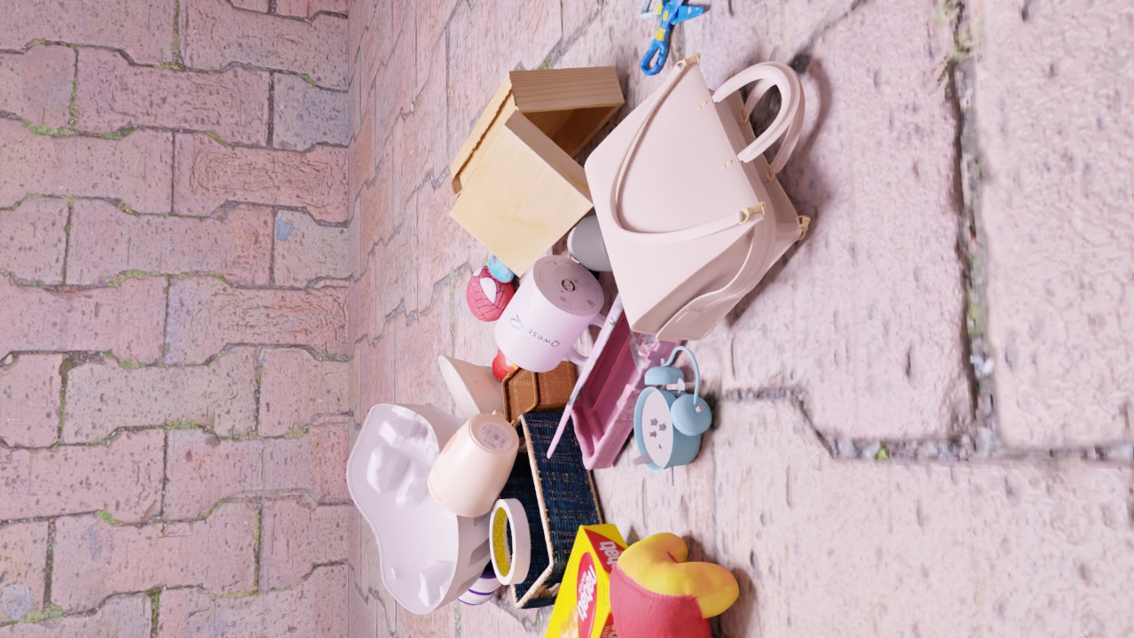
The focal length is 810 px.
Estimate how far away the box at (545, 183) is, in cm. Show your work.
Endpoints: (613, 66), (494, 255)
True size ~ 25.3 cm
Size in the image = sqrt((613 - 494)**2 + (255 - 66)**2) = 223 px
Depth = focal length * true size / size in the image = 810 * 25.3 / 223 = 91.9 cm
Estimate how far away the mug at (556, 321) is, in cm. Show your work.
Endpoints: (584, 266), (507, 363)
True size ~ 13.1 cm
Size in the image = sqrt((584 - 507)**2 + (363 - 266)**2) = 124 px
Depth = focal length * true size / size in the image = 810 * 13.1 / 124 = 85.6 cm
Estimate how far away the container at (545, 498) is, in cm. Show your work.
Endpoints: (527, 413), (550, 606)
True size ~ 22.6 cm
Size in the image = sqrt((550 - 527)**2 + (606 - 413)**2) = 194 px
Depth = focal length * true size / size in the image = 810 * 22.6 / 194 = 94.4 cm
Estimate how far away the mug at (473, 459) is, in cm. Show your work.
Endpoints: (503, 416), (447, 510)
True size ~ 12.7 cm
Size in the image = sqrt((503 - 447)**2 + (510 - 416)**2) = 109 px
Depth = focal length * true size / size in the image = 810 * 12.7 / 109 = 94.4 cm
